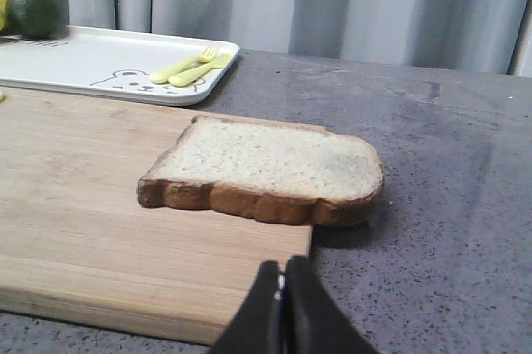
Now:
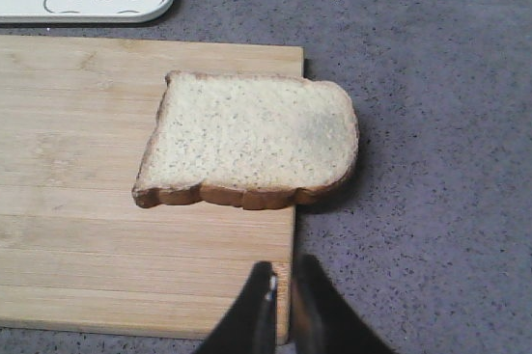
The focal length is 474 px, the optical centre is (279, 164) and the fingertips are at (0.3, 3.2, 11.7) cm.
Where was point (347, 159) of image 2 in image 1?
[372, 184]
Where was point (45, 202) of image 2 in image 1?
[40, 192]
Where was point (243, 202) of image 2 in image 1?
[257, 209]
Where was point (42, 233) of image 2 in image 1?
[26, 214]
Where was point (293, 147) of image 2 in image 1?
[314, 171]
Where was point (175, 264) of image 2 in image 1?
[168, 254]
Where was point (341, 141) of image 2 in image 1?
[365, 173]
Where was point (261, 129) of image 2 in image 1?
[282, 157]
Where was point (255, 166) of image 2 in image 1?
[273, 179]
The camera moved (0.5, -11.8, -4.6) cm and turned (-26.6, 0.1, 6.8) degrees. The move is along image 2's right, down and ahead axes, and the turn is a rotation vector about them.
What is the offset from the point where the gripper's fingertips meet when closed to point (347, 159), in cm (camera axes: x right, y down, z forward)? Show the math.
Same point in image 1: (372, 184)
Lens distortion: small
Without the rotation = (372, 184) rotated by (26.6, -0.1, -6.8) degrees = (368, -61)
Disparity in y = -61 − 159 = -220 px
Pixels from centre = -61 − 164 = -225 px
Depth = (focal length × move down − pixels from centre × move ahead) / disparity = (474 × (-11.8) − (-225) × (-4.6)) / (-220) = (-5593.2 − 1035) / (-220) = -6628.2 / (-220) = 30.1 cm
Right of the camera = (x − centre x) × depth / focal length = (347 − 279) × 30.1 / 474 = 4.3 cm
Down from the camera = (y − centre y) × depth / focal length = (159 − 164) × 30.1 / 474 = -0.3 cm
Offset = (right, down, depth) − fingertips = (4.3, -0.3, 30.1) − (0.3, 3.2, 11.7) = (4.0, -3.5, 18.4) cm
Would closing now pinch that exact spot? no
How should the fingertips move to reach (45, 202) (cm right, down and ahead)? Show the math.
Same point in image 1: (40, 192)
Lens distortion: small
Without the rotation = (40, 192) rotated by (26.6, -0.1, -6.8) degrees = (14, -7)
Disparity in y = -7 − 202 = -209 px
Pixels from centre = -7 − 164 = -171 px
Depth = (focal length × move down − pixels from centre × move ahead) / disparity = (474 × (-11.8) − (-171) × (-4.6)) / (-209) = (-5593.2 − 786.6) / (-209) = -6379.8 / (-209) = 30.5 cm
Right of the camera ≈ -14.9 cm
Down from the camera ≈ 2.4 cm
Offset = (right, down, depth) − fingertips = (-14.9, 2.4, 30.5) − (0.3, 3.2, 11.7) = (-15.2, -0.8, 18.8) cm
Would closing now pinch that exact spot? no
